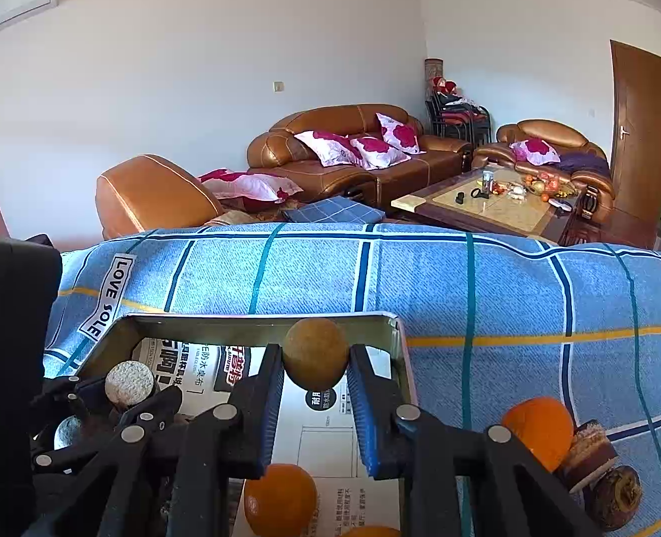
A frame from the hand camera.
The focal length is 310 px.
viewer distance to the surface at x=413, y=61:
10.6 ft
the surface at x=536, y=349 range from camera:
0.6 ft
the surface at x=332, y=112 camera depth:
8.1 ft
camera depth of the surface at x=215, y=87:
6.3 ft
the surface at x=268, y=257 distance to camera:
0.8 ft
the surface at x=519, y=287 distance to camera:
0.6 ft
